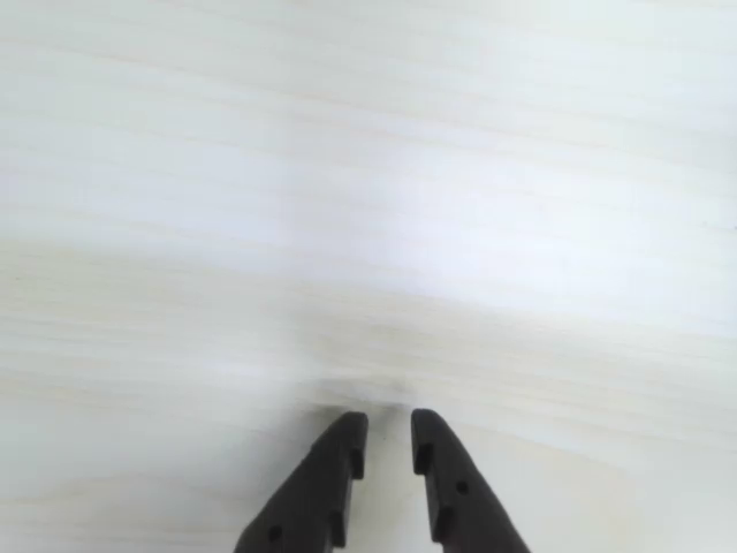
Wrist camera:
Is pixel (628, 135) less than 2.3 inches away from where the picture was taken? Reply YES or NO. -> NO
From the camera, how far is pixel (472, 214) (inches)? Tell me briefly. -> The range from the camera to pixel (472, 214) is 5.0 inches.
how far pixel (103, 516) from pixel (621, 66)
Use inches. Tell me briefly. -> The distance separating pixel (103, 516) and pixel (621, 66) is roughly 8.5 inches.
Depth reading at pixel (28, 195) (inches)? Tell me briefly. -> Pixel (28, 195) has a depth from the camera of 4.8 inches.
